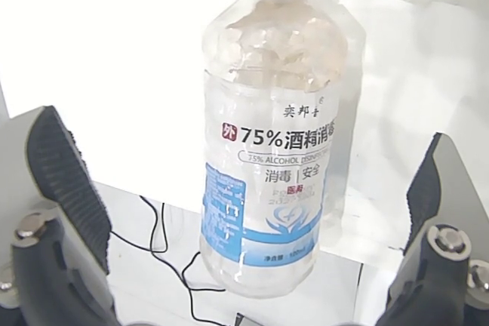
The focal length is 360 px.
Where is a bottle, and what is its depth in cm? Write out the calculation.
Location: (272, 50)
Opposite edges: (205, 98), (336, 113)
Span in the image = sqrt((336 - 205)^2 + (113 - 98)^2) = 132 px
Real span ≈ 5.9 cm
Distance = focal length * real span / span in the image = 360 * 5.9 / 132 = 16.1 cm
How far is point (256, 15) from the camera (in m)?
0.15
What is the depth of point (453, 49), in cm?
16.2
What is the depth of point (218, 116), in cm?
15.7
